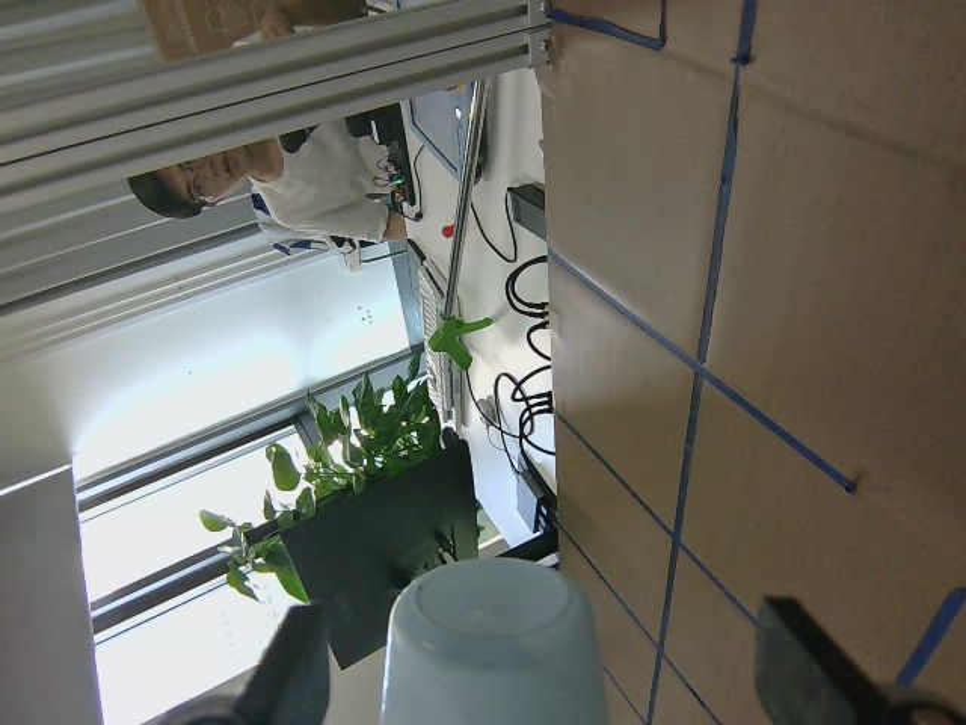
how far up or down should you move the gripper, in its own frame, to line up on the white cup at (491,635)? Go 23 mm down.
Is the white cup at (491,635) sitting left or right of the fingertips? Left, no doubt.
